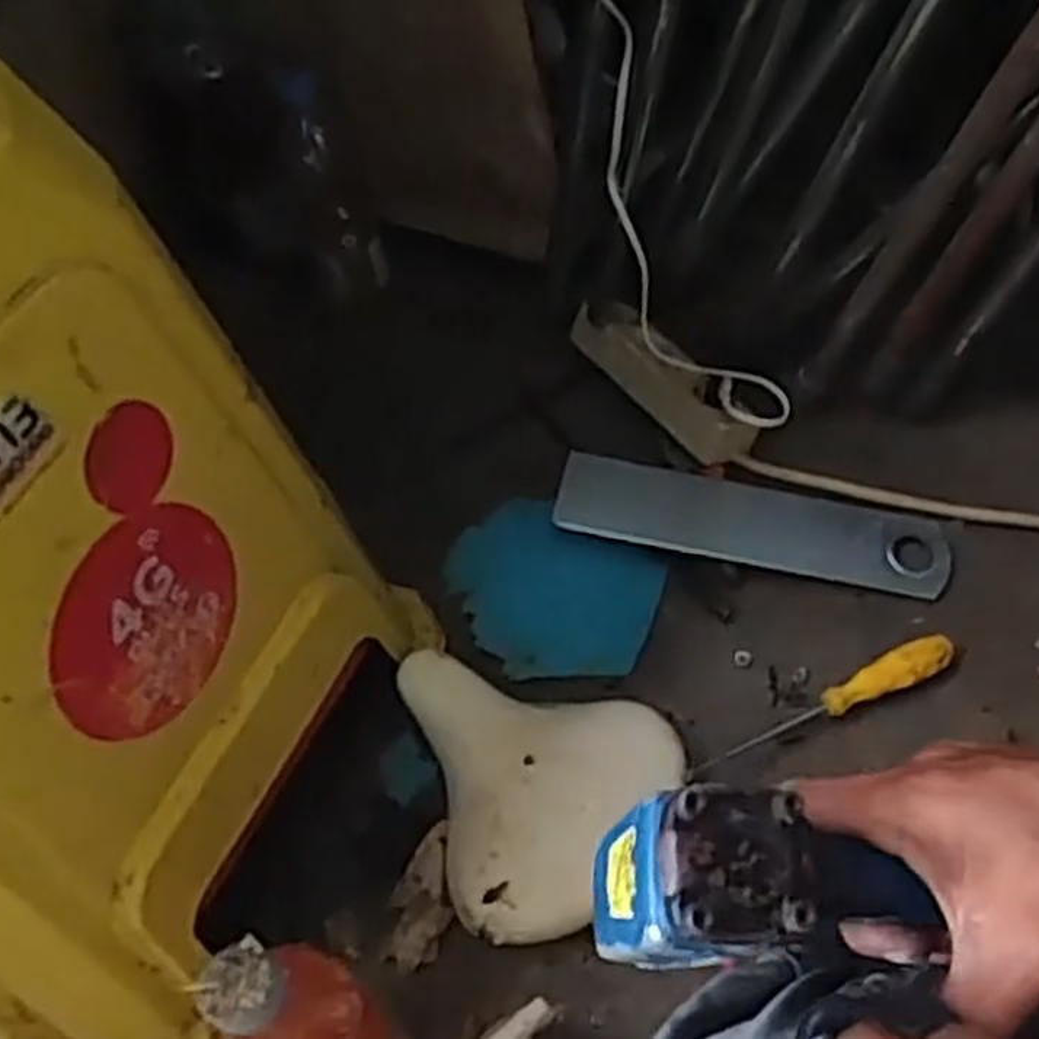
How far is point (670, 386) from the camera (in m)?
0.914
